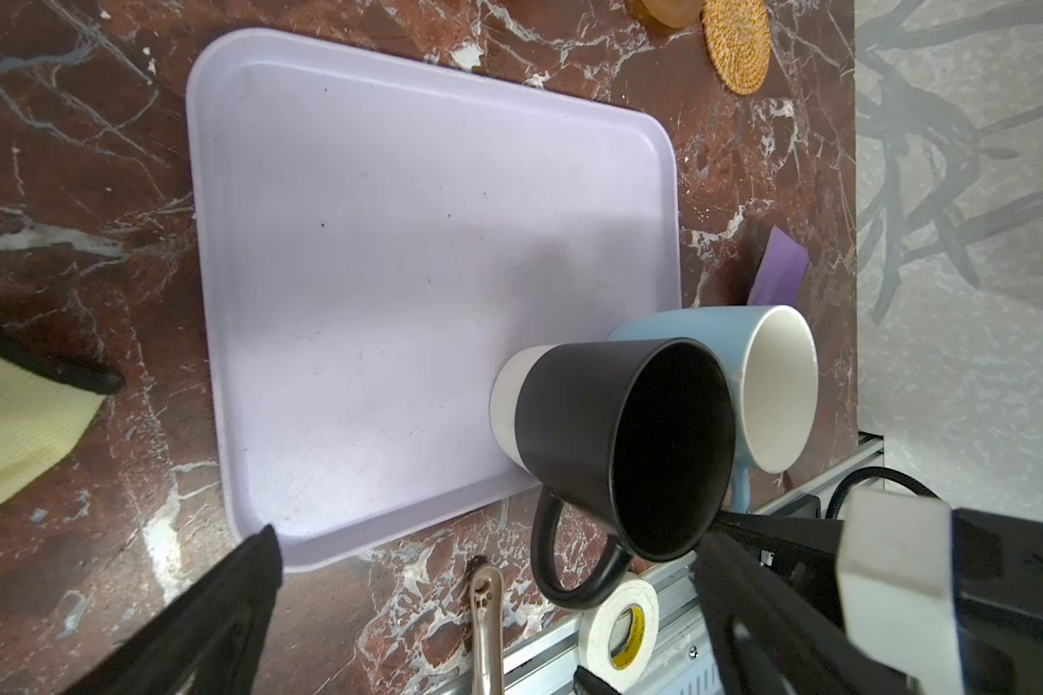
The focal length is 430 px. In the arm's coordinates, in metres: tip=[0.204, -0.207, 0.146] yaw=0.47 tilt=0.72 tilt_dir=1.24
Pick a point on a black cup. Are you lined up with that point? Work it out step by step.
Black cup: at (613, 416)
Where the gripper would land if it went straight down: (331, 428)
Gap right in the picture ≈ 0.080 m
Gap up in the picture ≈ 0.014 m
Picture right, in the arm's axes = (cos(yaw), sin(yaw)) = (cos(0.47), sin(0.47)) = (0.892, 0.453)
Picture up, in the arm's axes = (-sin(yaw), cos(yaw)) = (-0.453, 0.892)
Move = gap right × picture right + gap up × picture up = 0.080 × (0.892, 0.453) + 0.014 × (-0.453, 0.892) = (0.065, 0.049) m
Target = tip + move = (0.204, -0.207) + (0.065, 0.049) = (0.269, -0.158) m
Distance to move = √(0.065² + 0.049²) = 0.081 m
Lined up (within 0.02 m)? 0.081 ≥ 0.02, so no
